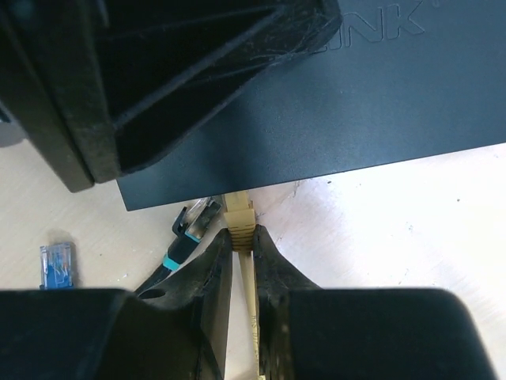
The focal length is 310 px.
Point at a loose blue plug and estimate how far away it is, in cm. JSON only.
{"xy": [58, 263], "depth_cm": 15.2}
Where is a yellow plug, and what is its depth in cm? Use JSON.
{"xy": [239, 215], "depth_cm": 13.8}
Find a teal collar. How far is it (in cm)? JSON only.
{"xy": [171, 263], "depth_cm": 15.2}
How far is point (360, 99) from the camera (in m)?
0.110
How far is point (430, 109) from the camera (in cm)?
11.1
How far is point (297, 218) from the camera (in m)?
0.150
